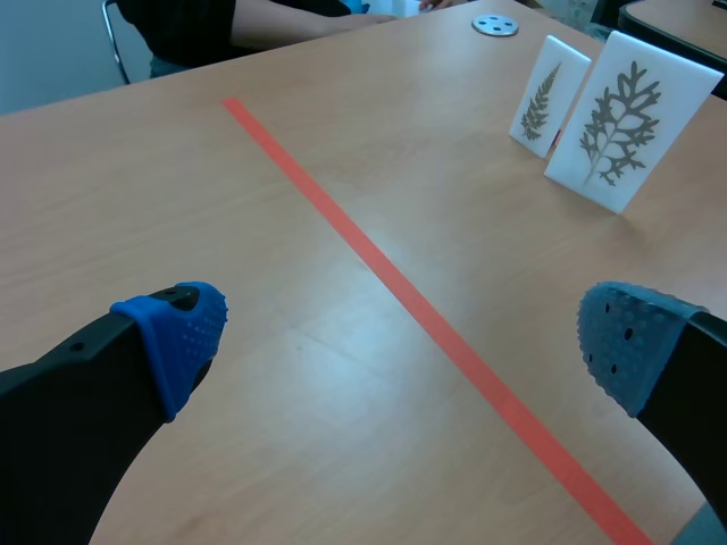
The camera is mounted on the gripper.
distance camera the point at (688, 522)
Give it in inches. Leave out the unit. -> 10.9
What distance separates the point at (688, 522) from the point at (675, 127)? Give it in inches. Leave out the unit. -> 12.2
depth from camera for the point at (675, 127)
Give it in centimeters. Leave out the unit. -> 38.2
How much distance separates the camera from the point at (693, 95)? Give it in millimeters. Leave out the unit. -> 361
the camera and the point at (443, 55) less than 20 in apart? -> no
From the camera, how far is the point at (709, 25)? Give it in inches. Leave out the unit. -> 30.0
